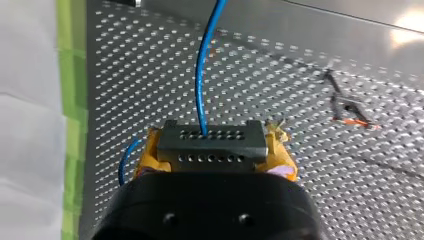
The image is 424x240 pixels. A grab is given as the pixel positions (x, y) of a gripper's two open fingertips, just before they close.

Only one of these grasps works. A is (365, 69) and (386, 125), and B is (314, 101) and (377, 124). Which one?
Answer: B

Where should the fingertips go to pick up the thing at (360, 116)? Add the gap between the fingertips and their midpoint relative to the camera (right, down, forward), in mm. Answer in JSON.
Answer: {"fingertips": [[338, 121], [363, 85]], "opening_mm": 47, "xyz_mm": [154, -21, 333]}

